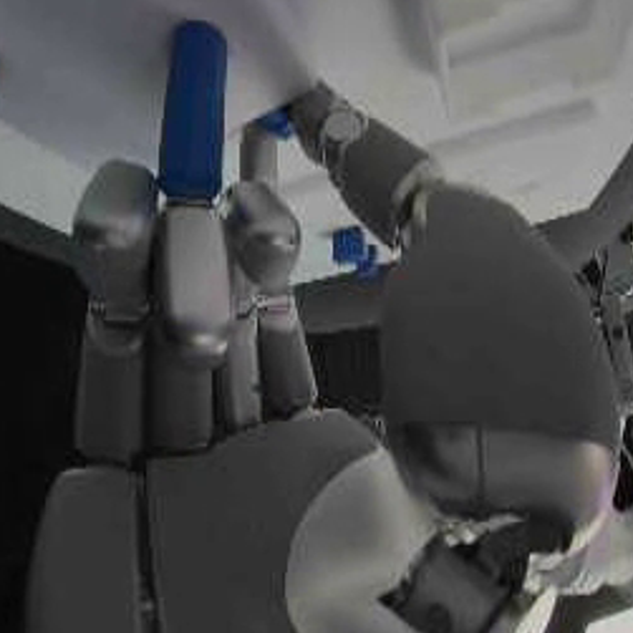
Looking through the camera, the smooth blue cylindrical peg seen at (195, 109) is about 0.071 meters away.
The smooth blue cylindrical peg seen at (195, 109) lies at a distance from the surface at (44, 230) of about 0.242 meters.
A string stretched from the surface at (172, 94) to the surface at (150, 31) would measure 0.025 meters.
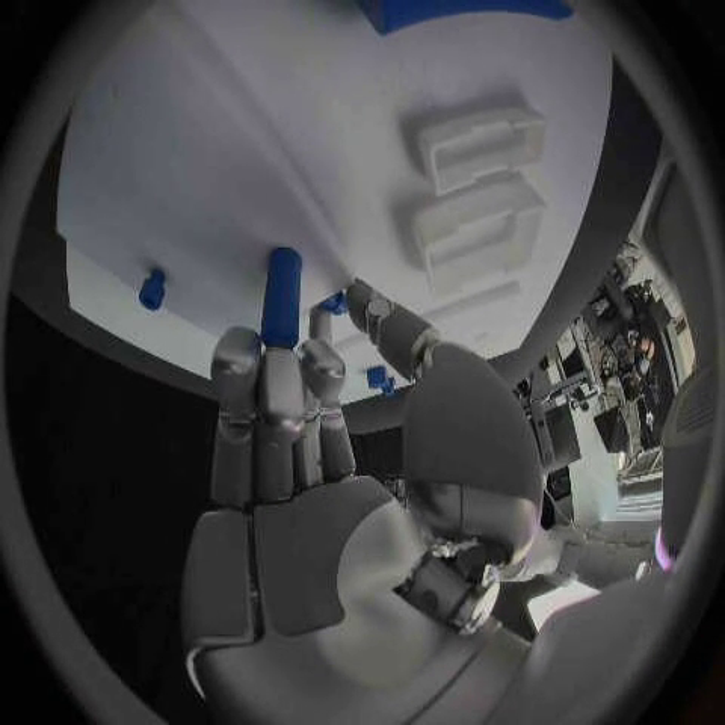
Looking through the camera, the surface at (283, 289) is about 0.082 meters away.
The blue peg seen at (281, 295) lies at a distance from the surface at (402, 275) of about 0.083 meters.
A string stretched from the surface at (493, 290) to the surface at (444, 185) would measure 0.103 meters.
